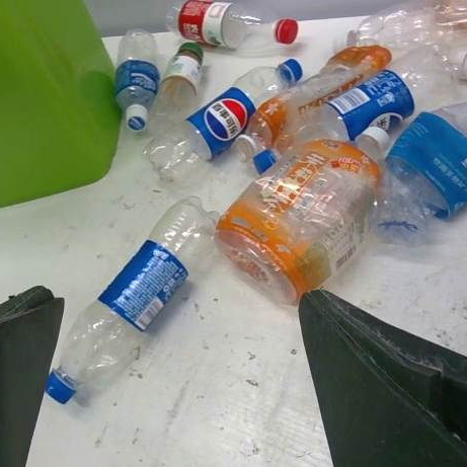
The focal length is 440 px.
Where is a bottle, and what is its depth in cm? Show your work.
Location: (105, 336)
Opposite edges: (56, 399), (205, 211)
Apparent size = sqrt((205 - 56)^2 + (399 - 211)^2) = 240 px
Real size ≈ 22.8 cm
Distance from the camera = focal length * real size / apparent size = 440 * 22.8 / 240 = 41.8 cm
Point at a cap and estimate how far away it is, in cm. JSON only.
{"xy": [57, 389], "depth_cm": 39.7}
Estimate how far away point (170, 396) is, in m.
0.398
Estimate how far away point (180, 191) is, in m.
0.546
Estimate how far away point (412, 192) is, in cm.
37.2
